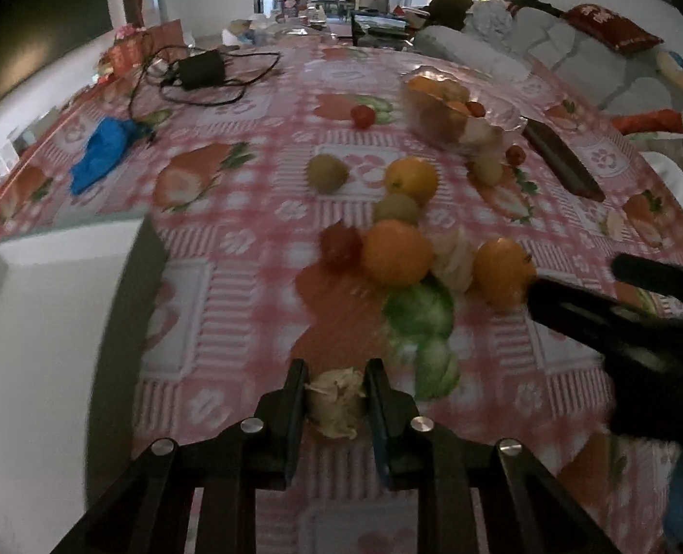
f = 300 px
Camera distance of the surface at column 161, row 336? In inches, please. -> 5.1
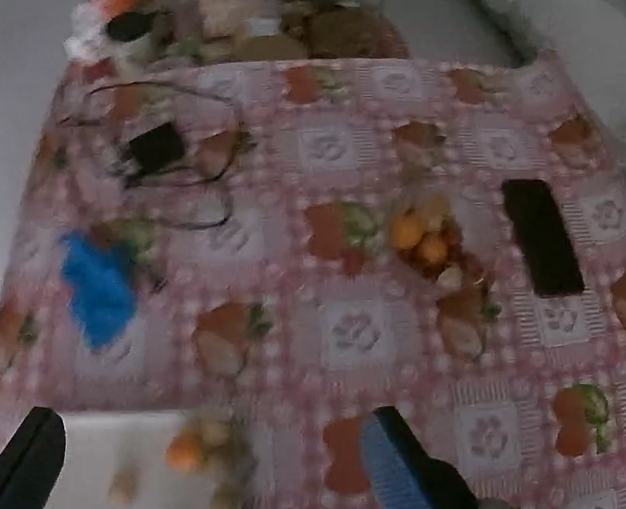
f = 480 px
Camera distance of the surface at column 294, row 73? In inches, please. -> 25.8
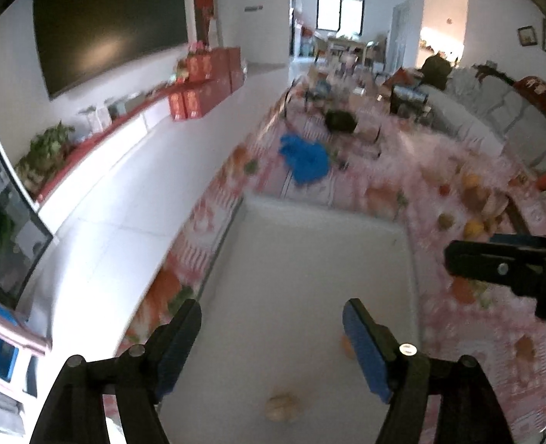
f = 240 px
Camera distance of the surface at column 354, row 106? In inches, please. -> 32.7
